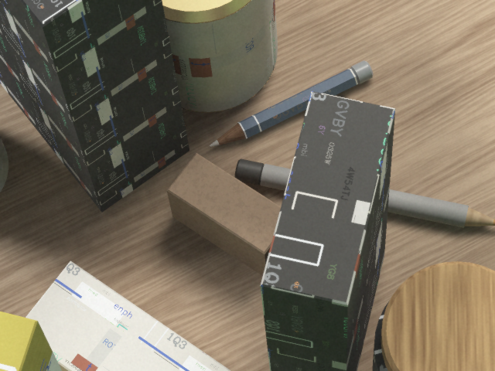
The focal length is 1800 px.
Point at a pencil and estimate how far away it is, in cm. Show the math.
Pixel: (295, 103)
Opposite edges: (211, 146), (371, 67)
Span in pixels = sqrt((371 - 211)^2 + (146 - 67)^2) = 178 px
Real span: about 9.4 cm
Depth = focal length * real span / span in pixels = 1800 * 9.4 / 178 = 95.1 cm
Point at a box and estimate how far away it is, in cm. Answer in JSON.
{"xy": [329, 237], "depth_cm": 73.5}
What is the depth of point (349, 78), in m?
0.951
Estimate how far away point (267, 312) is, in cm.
75.9
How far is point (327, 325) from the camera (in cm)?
75.4
